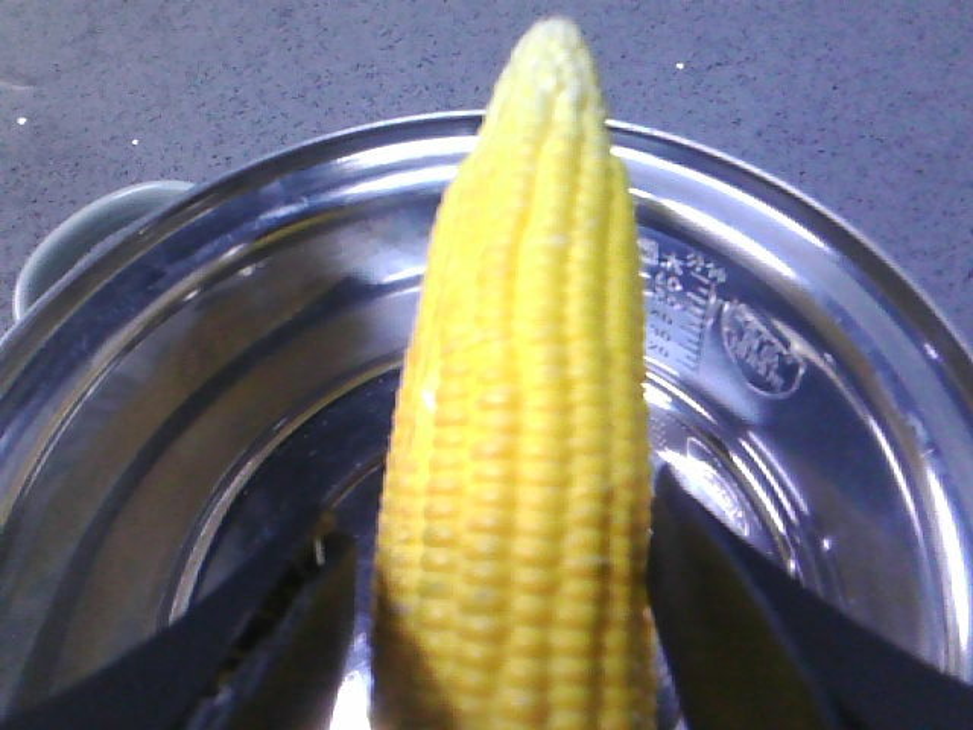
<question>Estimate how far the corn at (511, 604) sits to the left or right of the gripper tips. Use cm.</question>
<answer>right by 0.1</answer>
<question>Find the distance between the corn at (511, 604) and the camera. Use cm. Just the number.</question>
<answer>9.9</answer>
